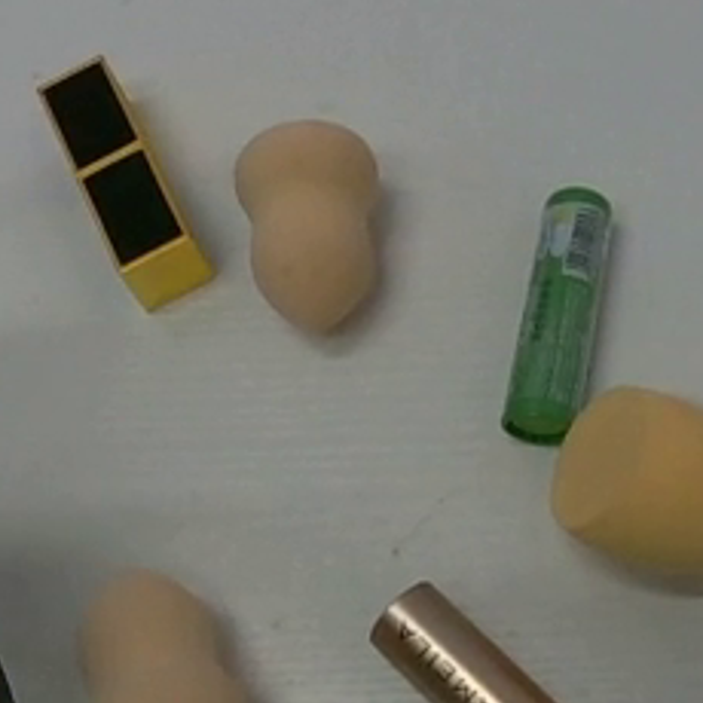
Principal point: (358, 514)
Relative to the camera, what is the 3D location of the green tube? Give three values in m along the axes x right, y down, z forward.
Answer:
(0.049, -0.050, 0.302)
